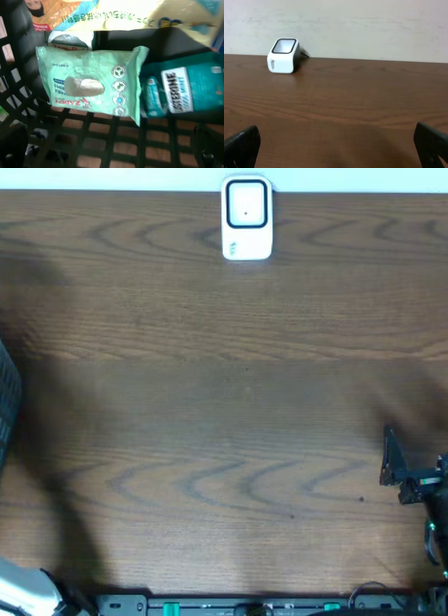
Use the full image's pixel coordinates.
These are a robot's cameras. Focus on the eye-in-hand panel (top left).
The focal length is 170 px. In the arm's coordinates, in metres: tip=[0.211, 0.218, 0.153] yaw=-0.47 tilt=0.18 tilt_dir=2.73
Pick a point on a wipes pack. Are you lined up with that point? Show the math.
Wipes pack: pixel (92, 85)
Where the gripper would land: (122, 69)
Error right in the image ≈ -0.030 m
Error up in the image ≈ -0.019 m
Image right, in the arm's axes = (cos(yaw), sin(yaw)) = (cos(-0.47), sin(-0.47)) = (0.892, -0.453)
Image up, in the arm's axes = (-sin(yaw), cos(yaw)) = (0.453, 0.892)
Move = error right · image right + error up · image up = -0.030 · (0.892, -0.453) + (-0.019) · (0.453, 0.892) = (-0.035, -0.003) m
Goal = tip + move = (0.211, 0.218) + (-0.035, -0.003) = (0.176, 0.215) m
Length of the move = √((-0.035)² + (-0.003)²) = 0.035 m
Lined up (within 0.02 m)? 0.035 ≥ 0.02, so no
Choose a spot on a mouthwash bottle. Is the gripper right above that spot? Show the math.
Mouthwash bottle: pixel (192, 88)
Where the gripper would land: (122, 69)
Error right in the image ≈ 0.073 m
Error up in the image ≈ -0.022 m
Image right, in the arm's axes = (cos(yaw), sin(yaw)) = (cos(-0.47), sin(-0.47)) = (0.892, -0.453)
Image up, in the arm's axes = (-sin(yaw), cos(yaw)) = (0.453, 0.892)
Move = error right · image right + error up · image up = 0.073 · (0.892, -0.453) + (-0.022) · (0.453, 0.892) = (0.055, -0.053) m
Goal = tip + move = (0.211, 0.218) + (0.055, -0.053) = (0.266, 0.165) m
Length of the move = √(0.055² + (-0.053)²) = 0.076 m
Lined up (within 0.02 m)? 0.076 ≥ 0.02, so no
